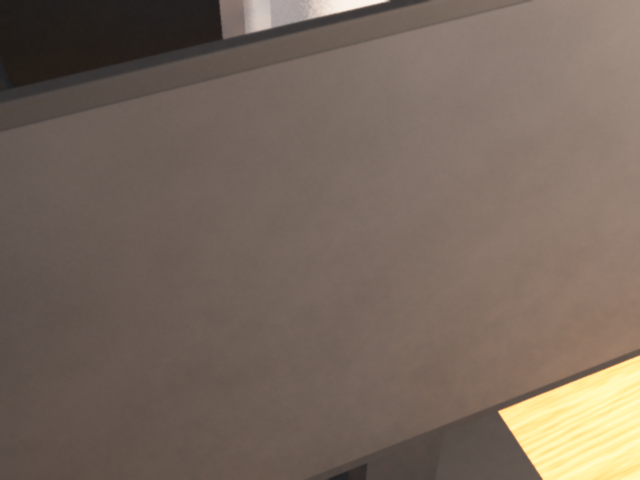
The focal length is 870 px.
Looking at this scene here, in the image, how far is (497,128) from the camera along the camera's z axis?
36.0 cm

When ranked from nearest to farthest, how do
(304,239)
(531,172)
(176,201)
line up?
1. (176,201)
2. (304,239)
3. (531,172)

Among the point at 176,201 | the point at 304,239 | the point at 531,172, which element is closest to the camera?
the point at 176,201

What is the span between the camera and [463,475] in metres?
0.635

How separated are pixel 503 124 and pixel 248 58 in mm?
125

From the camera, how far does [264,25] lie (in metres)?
0.744

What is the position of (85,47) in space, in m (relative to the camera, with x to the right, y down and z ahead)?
(-0.238, -0.195, 0.881)

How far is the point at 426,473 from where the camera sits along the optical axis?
592 millimetres

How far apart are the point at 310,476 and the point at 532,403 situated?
254mm

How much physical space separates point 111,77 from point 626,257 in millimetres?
318

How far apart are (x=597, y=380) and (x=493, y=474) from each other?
13.3cm

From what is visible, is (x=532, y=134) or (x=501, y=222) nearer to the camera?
(x=532, y=134)

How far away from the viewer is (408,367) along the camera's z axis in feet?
1.524

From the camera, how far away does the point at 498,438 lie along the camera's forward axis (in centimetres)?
65.7

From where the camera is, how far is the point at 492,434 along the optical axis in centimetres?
65.9

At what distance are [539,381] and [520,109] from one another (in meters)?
0.238

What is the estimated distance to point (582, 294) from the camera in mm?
487

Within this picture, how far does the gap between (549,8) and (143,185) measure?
0.164 m

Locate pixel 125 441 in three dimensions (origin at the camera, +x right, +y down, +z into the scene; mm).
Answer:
(-91, 94, 405)

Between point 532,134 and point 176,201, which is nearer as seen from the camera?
point 176,201

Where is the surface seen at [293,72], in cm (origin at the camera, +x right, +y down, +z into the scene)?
(-0.9, -5.7, 29.7)

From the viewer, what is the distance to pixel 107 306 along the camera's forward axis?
0.339 metres
